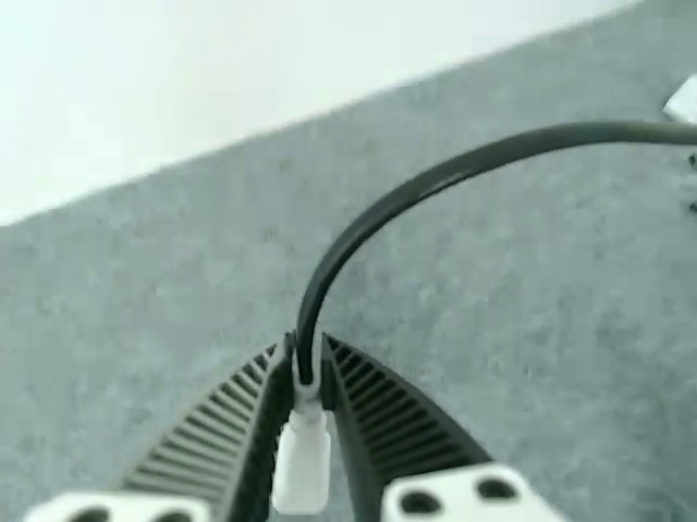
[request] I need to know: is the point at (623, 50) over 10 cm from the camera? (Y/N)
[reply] Y
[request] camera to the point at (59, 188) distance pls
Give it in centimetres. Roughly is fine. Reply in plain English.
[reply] The range from the camera to the point at (59, 188) is 29 cm.
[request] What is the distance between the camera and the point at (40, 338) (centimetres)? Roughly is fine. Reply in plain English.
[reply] The distance from the camera to the point at (40, 338) is 26 cm.
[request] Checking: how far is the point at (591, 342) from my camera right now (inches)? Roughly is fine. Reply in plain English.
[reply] From the lens, the point at (591, 342) is about 11 in away.
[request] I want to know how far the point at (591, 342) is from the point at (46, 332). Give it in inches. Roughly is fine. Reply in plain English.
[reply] Measured point to point, the point at (591, 342) and the point at (46, 332) are 12 in apart.
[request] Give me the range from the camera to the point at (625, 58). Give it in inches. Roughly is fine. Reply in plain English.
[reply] From where the picture was taken, the point at (625, 58) is about 14 in away.
